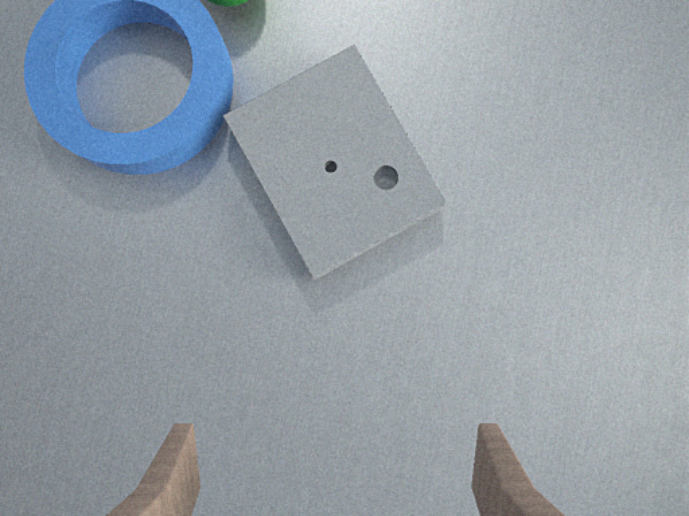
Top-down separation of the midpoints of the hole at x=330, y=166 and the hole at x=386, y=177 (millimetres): 30
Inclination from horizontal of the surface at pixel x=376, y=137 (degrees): 0
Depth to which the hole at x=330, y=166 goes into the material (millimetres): 7
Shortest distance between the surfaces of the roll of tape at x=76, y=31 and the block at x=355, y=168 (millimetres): 5
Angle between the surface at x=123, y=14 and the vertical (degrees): 0
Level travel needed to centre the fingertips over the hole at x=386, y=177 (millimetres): 107
